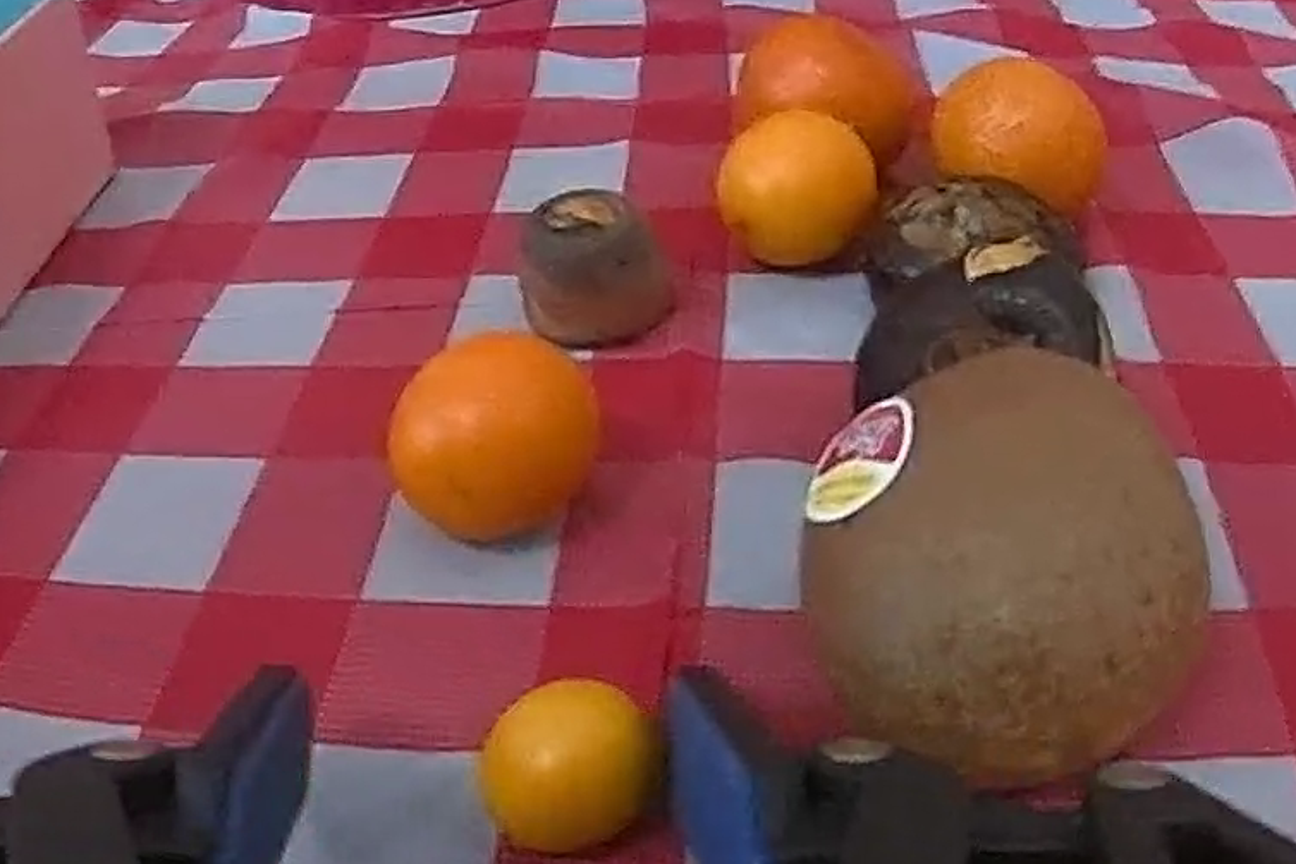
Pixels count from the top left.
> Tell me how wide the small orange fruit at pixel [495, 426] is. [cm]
3.1 cm
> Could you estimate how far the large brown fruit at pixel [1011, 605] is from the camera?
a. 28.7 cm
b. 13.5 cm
b
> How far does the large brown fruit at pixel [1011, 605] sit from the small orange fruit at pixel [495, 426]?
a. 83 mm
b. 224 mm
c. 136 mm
a
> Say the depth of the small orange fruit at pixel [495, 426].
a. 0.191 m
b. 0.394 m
a
